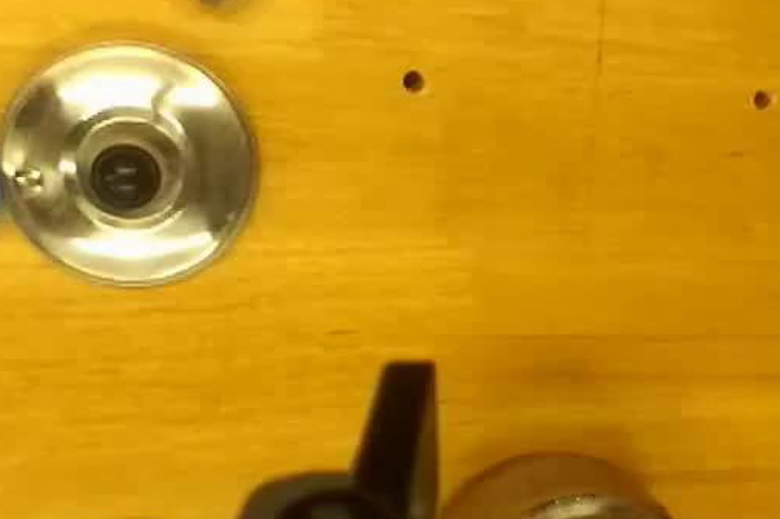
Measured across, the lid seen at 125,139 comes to 0.093 m.
